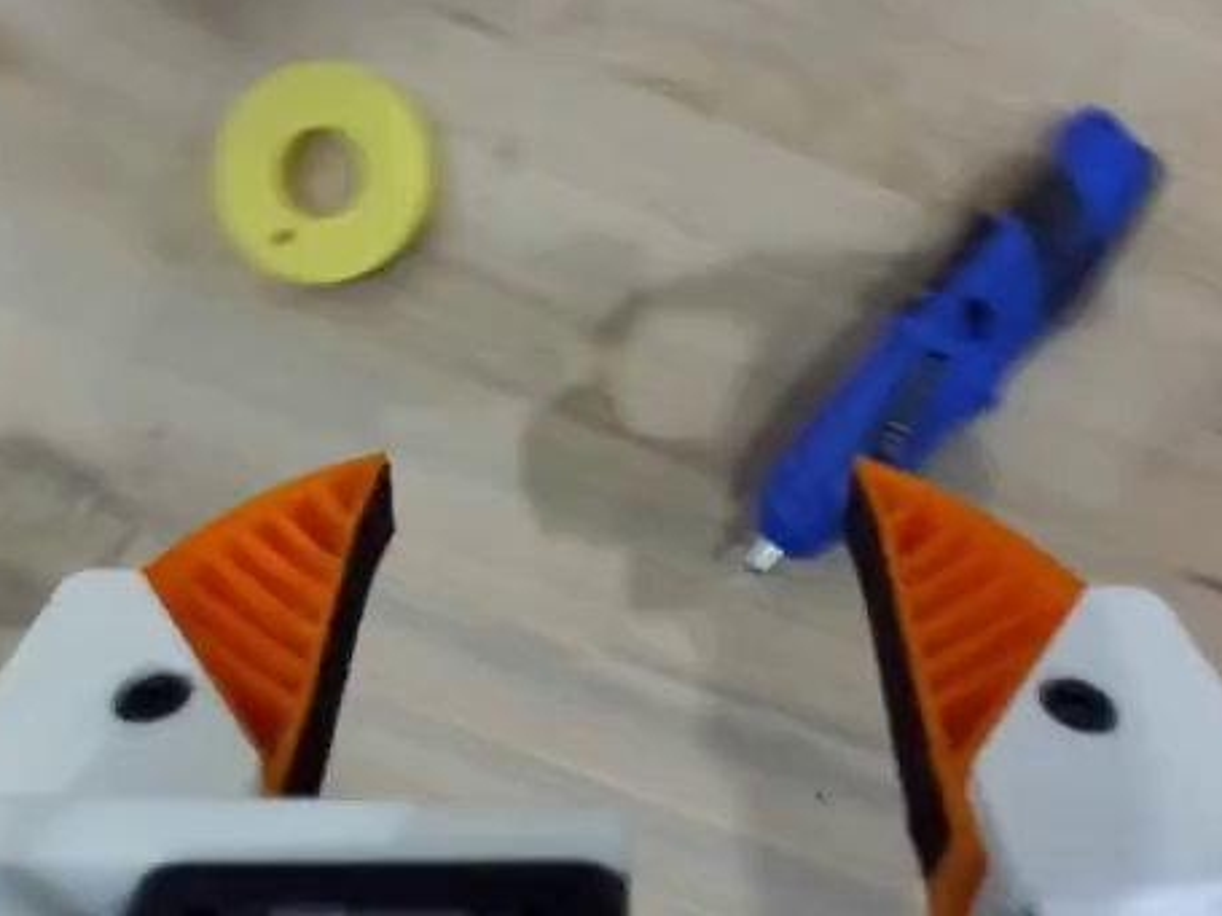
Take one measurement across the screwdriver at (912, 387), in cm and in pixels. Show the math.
Real size: about 22.4 cm
Endpoints: (751, 566), (1137, 140)
Size in the image = sqrt((1137 - 751)^2 + (566 - 140)^2) = 575 px
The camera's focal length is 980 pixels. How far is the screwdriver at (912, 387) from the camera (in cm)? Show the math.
Distance = focal length * real size / size in the image = 980 * 22.4 / 575 = 38.2 cm
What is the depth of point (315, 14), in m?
0.413
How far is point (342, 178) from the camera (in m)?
0.415
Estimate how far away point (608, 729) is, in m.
0.445
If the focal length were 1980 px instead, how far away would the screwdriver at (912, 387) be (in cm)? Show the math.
Distance = focal length * real size / size in the image = 1980 * 22.4 / 575 = 77.1 cm
